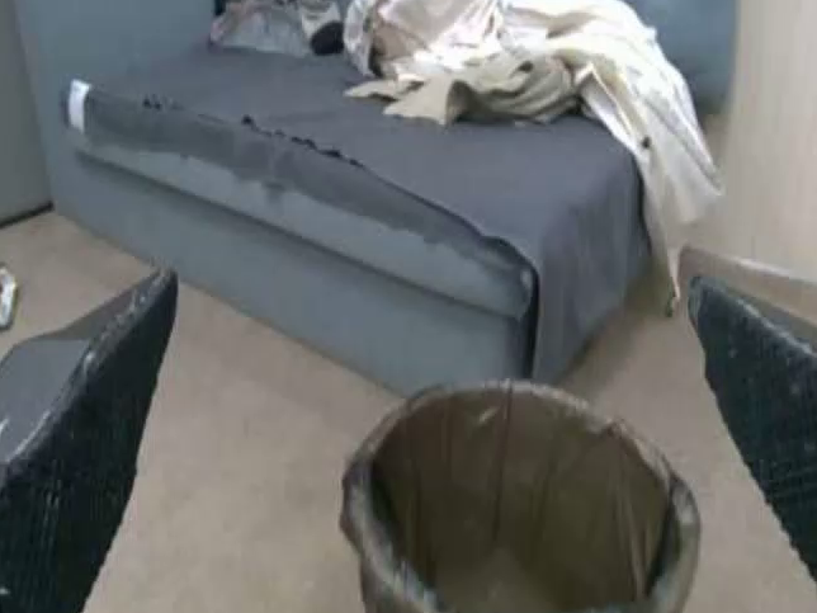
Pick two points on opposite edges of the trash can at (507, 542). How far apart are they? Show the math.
Real size ≈ 23.8 cm
Opposite edges: (350, 542), (698, 542)
Size in pixels = 698 - 350 = 348 px
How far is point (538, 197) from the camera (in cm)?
84.5
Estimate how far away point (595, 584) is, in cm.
54.4
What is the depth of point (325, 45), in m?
1.627
